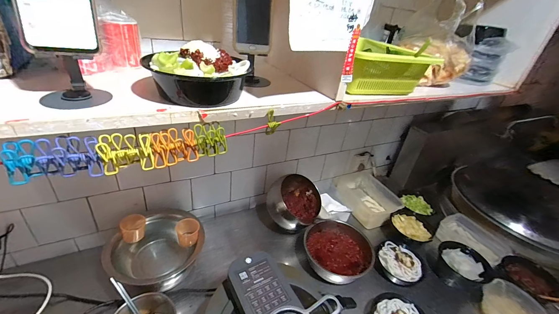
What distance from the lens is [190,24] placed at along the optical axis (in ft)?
2.210

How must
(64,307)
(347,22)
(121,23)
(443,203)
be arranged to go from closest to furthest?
(347,22) → (121,23) → (64,307) → (443,203)

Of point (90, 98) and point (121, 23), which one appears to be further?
point (121, 23)

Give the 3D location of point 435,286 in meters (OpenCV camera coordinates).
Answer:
(0.561, 0.466, 0.909)

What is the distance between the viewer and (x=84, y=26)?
12.74 inches

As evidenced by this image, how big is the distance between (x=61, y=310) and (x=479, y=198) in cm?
169.8

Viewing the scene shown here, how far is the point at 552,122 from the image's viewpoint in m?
1.777

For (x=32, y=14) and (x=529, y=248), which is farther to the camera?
(x=529, y=248)

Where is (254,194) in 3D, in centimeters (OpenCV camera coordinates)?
(-11.3, 16.8, 112.3)

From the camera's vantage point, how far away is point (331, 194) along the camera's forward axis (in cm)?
127.9

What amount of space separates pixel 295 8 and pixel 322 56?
15.5cm

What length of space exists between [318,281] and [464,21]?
3.052 feet

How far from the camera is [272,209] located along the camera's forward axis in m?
0.982

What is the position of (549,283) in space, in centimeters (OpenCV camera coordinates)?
(92.9, 43.7, 86.8)

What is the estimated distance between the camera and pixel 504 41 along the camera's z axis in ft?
2.775

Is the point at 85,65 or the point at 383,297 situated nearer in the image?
the point at 85,65

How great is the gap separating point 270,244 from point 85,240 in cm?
65.2

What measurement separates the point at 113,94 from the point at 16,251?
74.5cm

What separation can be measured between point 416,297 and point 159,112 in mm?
993

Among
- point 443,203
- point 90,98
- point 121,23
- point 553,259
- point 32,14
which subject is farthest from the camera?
point 443,203

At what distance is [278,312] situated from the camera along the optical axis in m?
0.537

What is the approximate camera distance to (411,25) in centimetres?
73.1

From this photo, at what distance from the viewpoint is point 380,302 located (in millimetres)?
789
